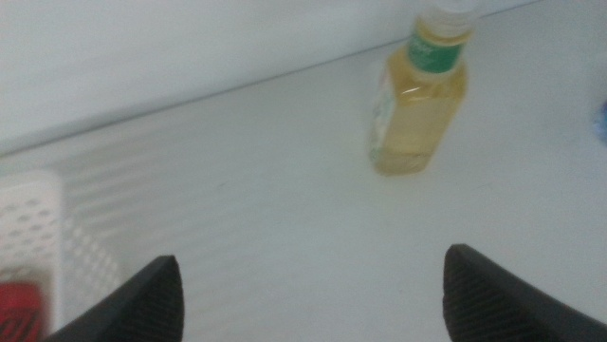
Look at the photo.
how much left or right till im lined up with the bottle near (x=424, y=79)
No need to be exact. About 3 in right, I think.
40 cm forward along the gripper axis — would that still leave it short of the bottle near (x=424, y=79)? no
